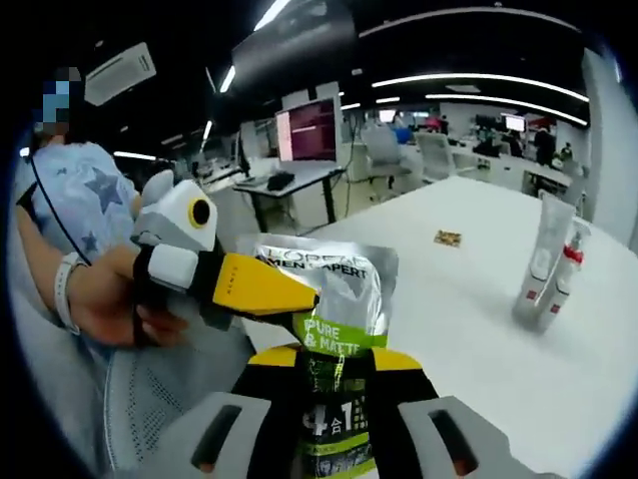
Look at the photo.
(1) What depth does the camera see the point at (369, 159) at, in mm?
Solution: The point at (369, 159) sits about 2422 millimetres away.
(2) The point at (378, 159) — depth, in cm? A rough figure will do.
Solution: Approximately 245 centimetres.
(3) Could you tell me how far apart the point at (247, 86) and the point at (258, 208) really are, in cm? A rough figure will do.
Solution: About 102 centimetres apart.
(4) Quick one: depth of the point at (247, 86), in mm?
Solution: Its depth is about 672 millimetres.
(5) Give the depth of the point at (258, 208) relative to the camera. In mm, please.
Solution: About 1602 millimetres.
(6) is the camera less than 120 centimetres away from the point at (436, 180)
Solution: no
